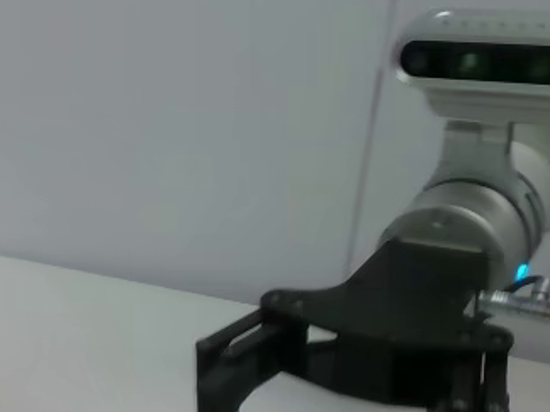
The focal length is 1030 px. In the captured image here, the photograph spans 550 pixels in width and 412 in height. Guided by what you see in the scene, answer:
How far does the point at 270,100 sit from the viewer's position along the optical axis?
2.979 ft

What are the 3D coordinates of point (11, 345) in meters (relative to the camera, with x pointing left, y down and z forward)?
(0.184, 0.098, 0.711)

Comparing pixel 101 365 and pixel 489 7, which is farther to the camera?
pixel 489 7

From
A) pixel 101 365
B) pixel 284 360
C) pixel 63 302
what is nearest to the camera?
pixel 284 360

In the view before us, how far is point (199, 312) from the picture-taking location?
86.0 centimetres

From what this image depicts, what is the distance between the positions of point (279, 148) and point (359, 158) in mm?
69

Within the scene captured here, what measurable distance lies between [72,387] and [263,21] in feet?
1.280

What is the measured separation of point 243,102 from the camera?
91.1 centimetres

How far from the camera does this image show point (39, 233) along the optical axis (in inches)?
37.18

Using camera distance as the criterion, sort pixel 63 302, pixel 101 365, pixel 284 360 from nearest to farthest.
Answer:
pixel 284 360
pixel 101 365
pixel 63 302

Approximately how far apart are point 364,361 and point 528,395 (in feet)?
1.379

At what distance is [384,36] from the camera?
0.892 metres

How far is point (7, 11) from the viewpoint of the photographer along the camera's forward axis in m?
0.923

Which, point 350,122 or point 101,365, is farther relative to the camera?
point 350,122

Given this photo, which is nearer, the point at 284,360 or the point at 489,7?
the point at 284,360

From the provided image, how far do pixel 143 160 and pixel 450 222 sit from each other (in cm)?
49.9

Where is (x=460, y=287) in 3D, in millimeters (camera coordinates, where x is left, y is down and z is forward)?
(-75, 33, 432)

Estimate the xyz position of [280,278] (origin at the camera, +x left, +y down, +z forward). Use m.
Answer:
(-0.005, 0.065, 0.926)

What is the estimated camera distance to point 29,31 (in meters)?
0.923

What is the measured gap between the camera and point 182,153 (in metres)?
0.922

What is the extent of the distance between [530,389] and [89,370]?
33.6 centimetres

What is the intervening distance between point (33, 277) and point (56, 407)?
0.291 metres

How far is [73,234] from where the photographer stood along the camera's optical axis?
3.088 ft
